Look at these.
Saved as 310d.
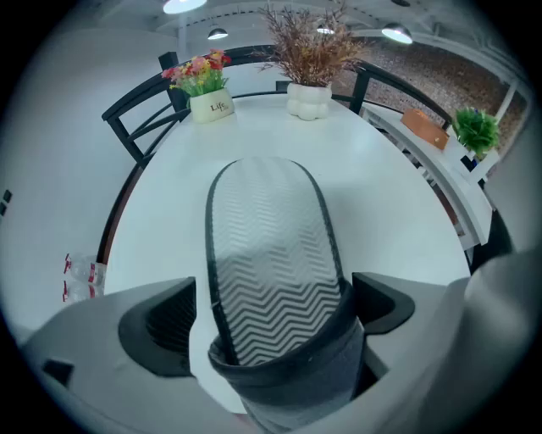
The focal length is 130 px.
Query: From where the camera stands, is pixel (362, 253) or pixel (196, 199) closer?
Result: pixel (362, 253)
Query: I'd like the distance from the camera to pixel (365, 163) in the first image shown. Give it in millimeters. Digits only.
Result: 185
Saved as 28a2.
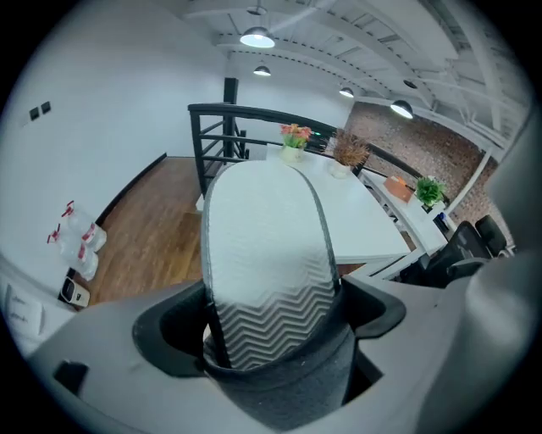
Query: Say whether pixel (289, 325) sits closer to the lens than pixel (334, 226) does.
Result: yes
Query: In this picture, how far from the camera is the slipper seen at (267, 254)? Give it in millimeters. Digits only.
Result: 88
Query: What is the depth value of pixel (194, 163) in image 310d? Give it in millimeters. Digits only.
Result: 191
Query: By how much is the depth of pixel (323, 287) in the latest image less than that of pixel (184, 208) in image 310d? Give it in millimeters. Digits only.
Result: 69
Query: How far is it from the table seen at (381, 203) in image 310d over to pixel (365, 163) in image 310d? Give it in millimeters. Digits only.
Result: 85
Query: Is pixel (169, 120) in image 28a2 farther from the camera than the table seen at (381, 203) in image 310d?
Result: yes
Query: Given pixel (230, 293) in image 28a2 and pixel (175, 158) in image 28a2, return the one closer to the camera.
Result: pixel (230, 293) in image 28a2
